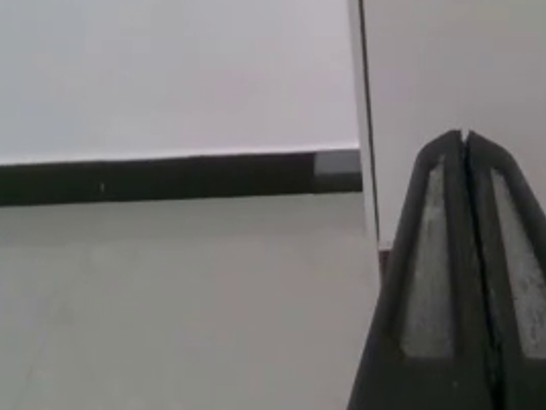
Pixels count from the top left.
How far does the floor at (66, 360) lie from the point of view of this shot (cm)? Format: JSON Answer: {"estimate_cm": 67.8}
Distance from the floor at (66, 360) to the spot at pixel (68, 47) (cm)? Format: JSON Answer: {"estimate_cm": 30.6}
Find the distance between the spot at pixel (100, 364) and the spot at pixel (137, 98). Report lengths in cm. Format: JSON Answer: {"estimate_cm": 27.1}
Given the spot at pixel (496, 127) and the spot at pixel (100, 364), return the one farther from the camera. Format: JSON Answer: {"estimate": "spot at pixel (100, 364)"}
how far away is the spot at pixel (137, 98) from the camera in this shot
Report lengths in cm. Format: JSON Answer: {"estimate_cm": 73.6}
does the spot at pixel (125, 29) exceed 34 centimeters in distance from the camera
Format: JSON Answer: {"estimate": true}
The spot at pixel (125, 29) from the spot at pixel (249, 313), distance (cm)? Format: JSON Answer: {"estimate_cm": 30.6}
